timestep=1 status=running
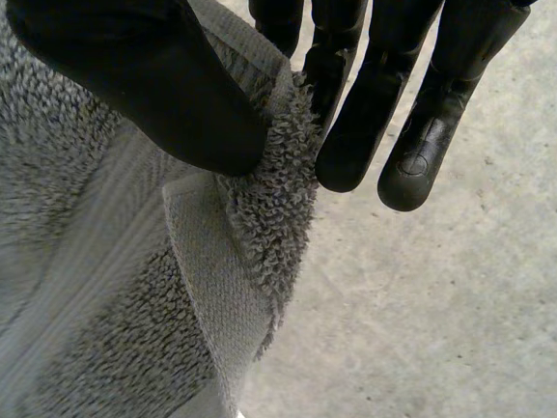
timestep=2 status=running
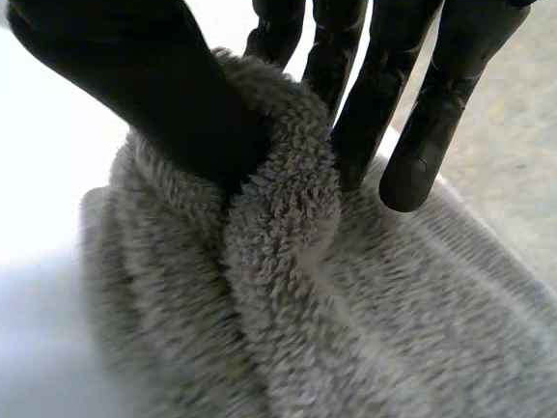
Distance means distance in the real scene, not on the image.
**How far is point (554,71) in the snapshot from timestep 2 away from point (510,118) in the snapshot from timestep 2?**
Looks like 9.0cm.

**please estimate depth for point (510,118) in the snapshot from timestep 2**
The depth is 62.8cm.

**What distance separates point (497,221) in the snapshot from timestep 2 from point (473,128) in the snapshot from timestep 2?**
Straight line: 17.4cm.

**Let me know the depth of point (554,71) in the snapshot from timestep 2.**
Depth: 58.7cm.

